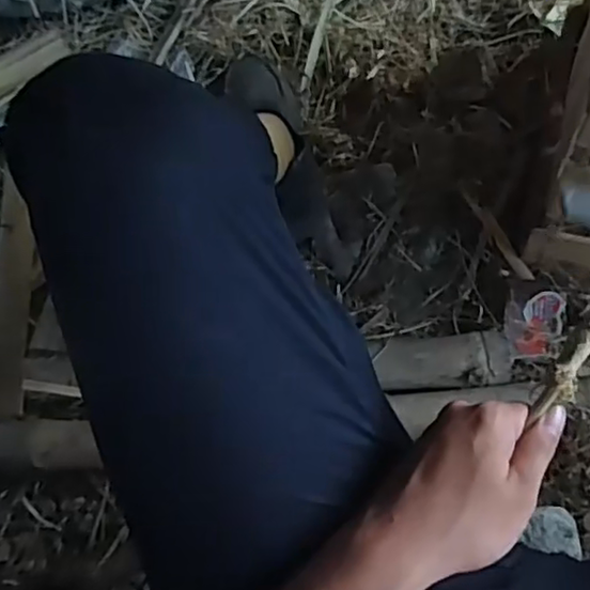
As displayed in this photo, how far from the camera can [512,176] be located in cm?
79.7

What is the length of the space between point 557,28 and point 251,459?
0.770 meters

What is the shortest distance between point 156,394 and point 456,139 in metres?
0.596

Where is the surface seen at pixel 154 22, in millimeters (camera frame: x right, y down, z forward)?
(-186, -364, 901)

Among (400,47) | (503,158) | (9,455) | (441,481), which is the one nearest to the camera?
(441,481)

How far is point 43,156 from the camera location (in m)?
0.378

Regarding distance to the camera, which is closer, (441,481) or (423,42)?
(441,481)

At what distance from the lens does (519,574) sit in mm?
423

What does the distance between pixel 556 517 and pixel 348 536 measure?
0.936ft

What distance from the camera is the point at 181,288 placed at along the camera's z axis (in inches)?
14.36

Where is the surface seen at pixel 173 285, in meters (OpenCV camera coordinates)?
(-0.063, -0.006, 0.365)

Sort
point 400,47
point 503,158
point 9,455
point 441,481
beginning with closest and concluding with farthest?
point 441,481 → point 9,455 → point 503,158 → point 400,47

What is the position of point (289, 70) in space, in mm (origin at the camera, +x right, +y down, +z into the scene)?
(-7, -303, 895)

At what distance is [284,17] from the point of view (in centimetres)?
89.1

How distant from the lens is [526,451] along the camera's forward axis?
370 millimetres

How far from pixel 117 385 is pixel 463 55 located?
65.8 centimetres

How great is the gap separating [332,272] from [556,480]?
0.330m

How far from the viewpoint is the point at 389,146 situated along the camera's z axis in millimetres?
869

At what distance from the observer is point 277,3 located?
89.3cm

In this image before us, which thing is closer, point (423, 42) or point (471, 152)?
point (471, 152)

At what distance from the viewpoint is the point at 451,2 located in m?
0.924

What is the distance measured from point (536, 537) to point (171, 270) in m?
0.388

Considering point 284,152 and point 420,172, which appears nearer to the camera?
point 284,152
